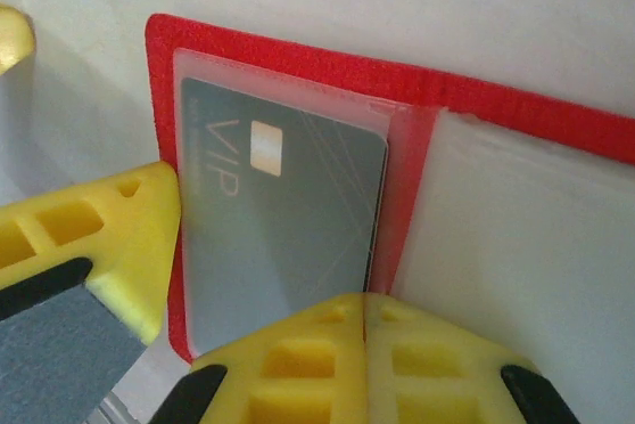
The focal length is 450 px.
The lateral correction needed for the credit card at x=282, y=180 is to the left.
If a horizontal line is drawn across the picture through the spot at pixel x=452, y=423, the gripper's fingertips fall above it.
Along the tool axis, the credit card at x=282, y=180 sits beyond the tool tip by 2 centimetres.
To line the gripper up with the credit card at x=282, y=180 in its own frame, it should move 2 centimetres to the left and 2 centimetres up.
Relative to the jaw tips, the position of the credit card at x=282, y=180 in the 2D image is higher.
